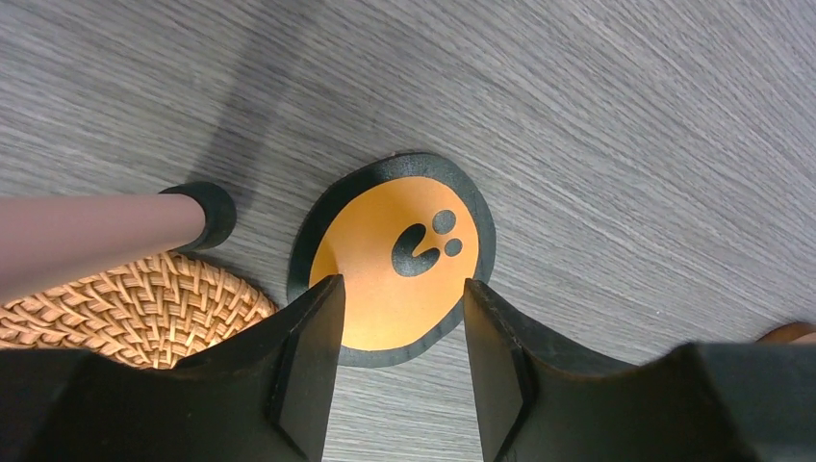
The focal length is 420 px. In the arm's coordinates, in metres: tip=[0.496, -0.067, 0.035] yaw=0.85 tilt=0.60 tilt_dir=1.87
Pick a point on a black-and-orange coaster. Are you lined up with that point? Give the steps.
Black-and-orange coaster: at (397, 230)
Going straight down, the gripper lands at: (388, 268)
Offset right in the picture ≈ 0.004 m
Offset up in the picture ≈ 0.015 m
Picture right, in the arm's axes = (cos(yaw), sin(yaw)) = (cos(0.85), sin(0.85)) = (0.660, 0.751)
Picture up, in the arm's axes = (-sin(yaw), cos(yaw)) = (-0.751, 0.660)
Move = offset right × picture right + offset up × picture up = 0.004 × (0.660, 0.751) + 0.015 × (-0.751, 0.660) = (-0.009, 0.013) m
Target = tip + move = (0.496, -0.067) + (-0.009, 0.013) = (0.487, -0.054) m
Length of the move = √((-0.009)² + 0.013²) = 0.016 m
Lined up (within 0.02 m)? 0.016 < 0.02, so yes
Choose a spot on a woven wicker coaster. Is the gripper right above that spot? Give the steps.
Woven wicker coaster: at (154, 310)
Going straight down, the gripper lands at: (388, 268)
Offset right in the picture ≈ -0.081 m
Offset up in the picture ≈ -0.002 m
Picture right, in the arm's axes = (cos(yaw), sin(yaw)) = (cos(0.85), sin(0.85)) = (0.660, 0.751)
Picture up, in the arm's axes = (-sin(yaw), cos(yaw)) = (-0.751, 0.660)
Move = offset right × picture right + offset up × picture up = -0.081 × (0.660, 0.751) + (-0.002) × (-0.751, 0.660) = (-0.052, -0.062) m
Target = tip + move = (0.496, -0.067) + (-0.052, -0.062) = (0.444, -0.129) m
Length of the move = √((-0.052)² + (-0.062)²) = 0.081 m
Lined up (within 0.02 m)? 0.081 ≥ 0.02, so no
